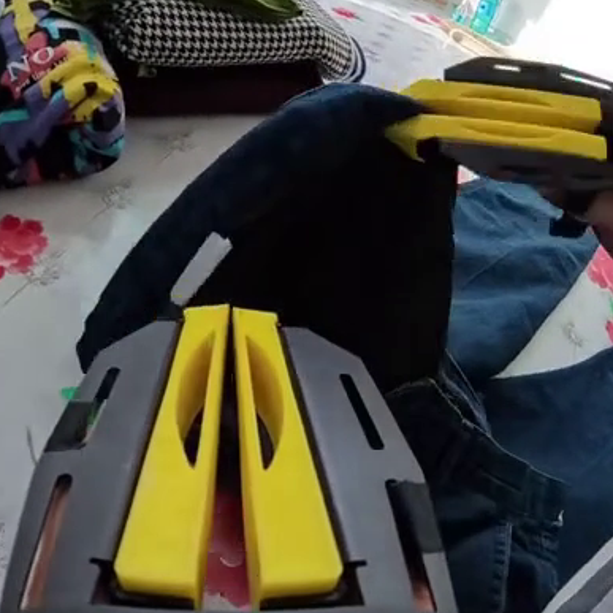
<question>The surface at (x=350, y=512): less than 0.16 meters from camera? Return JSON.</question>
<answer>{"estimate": true}</answer>
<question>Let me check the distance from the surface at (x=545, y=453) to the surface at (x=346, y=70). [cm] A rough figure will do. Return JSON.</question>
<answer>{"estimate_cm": 53}</answer>
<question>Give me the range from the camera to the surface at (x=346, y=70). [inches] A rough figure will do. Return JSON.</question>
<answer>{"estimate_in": 23}</answer>
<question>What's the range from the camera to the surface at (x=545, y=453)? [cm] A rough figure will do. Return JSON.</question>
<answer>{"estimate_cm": 38}</answer>
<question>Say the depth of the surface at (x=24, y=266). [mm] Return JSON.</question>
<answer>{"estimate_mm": 309}</answer>
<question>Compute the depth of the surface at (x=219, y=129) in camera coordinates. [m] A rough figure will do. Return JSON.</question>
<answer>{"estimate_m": 0.50}</answer>
